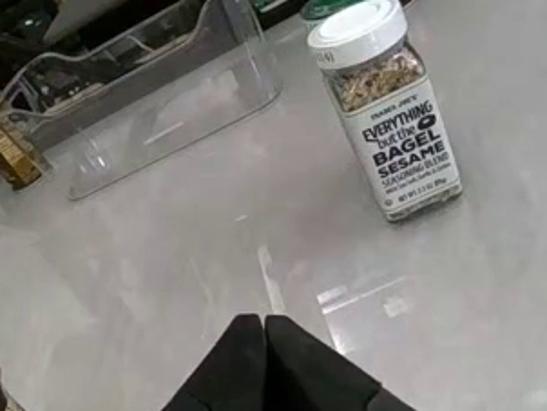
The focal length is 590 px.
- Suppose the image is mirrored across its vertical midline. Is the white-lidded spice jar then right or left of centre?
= left
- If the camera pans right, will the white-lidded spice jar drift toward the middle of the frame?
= yes
